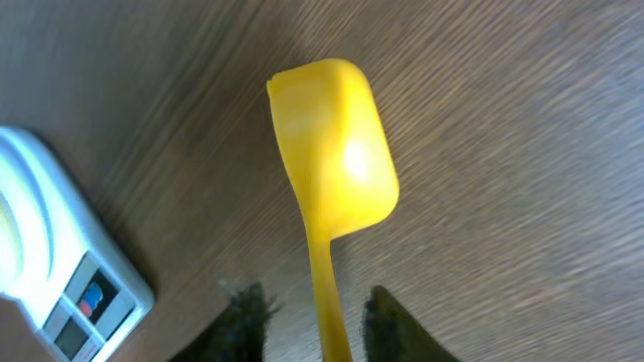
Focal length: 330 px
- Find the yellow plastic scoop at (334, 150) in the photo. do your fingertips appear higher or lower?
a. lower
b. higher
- a.
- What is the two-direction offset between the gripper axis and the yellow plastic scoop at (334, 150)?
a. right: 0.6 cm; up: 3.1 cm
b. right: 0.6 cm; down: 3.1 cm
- a.
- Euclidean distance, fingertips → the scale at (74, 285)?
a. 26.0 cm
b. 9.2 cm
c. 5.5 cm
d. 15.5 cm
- a.
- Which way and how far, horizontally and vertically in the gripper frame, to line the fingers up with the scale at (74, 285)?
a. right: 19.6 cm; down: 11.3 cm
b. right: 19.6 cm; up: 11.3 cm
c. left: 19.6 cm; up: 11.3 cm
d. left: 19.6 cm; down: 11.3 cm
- d.
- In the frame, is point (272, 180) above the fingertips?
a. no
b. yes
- b.
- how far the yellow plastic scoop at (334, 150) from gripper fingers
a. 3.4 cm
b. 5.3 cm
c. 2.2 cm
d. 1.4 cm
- b.
